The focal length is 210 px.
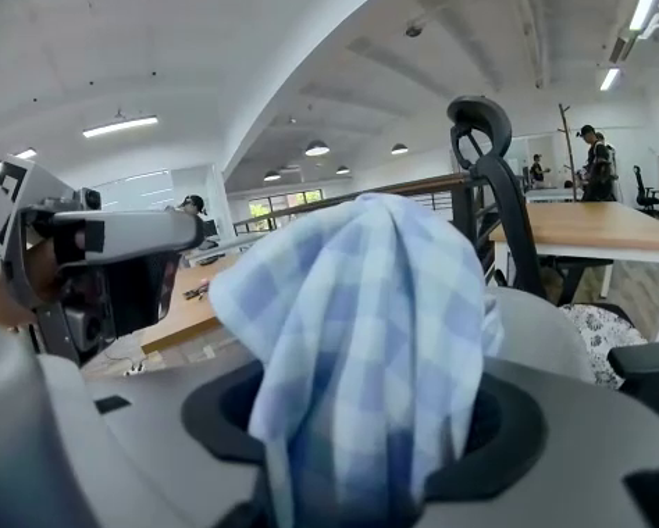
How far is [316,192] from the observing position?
22.519ft

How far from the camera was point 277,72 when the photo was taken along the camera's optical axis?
152.3 cm

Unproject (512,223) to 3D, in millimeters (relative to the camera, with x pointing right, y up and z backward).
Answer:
(273, 59, -239)

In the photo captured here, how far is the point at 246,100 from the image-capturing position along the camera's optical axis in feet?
7.379

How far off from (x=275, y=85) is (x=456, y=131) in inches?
77.97

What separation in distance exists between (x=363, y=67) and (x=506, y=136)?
4.433m

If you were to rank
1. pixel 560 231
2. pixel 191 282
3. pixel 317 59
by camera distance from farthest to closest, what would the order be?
1. pixel 317 59
2. pixel 191 282
3. pixel 560 231

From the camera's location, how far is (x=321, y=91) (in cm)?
363.1

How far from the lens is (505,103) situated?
11.303 ft

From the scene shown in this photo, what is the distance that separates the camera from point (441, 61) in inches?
103.26

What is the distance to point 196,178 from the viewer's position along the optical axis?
429.5 centimetres

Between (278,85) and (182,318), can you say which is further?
(278,85)

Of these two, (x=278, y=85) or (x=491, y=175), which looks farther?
(x=278, y=85)

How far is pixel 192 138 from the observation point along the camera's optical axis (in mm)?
3463

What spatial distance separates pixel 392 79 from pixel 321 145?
2199 mm

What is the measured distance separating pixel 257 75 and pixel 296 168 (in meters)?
4.939

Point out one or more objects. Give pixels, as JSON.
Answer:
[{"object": "checked cloth", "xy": [363, 338]}]

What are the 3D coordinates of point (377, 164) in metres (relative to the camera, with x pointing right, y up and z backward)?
(1.570, 3.410, -6.545)
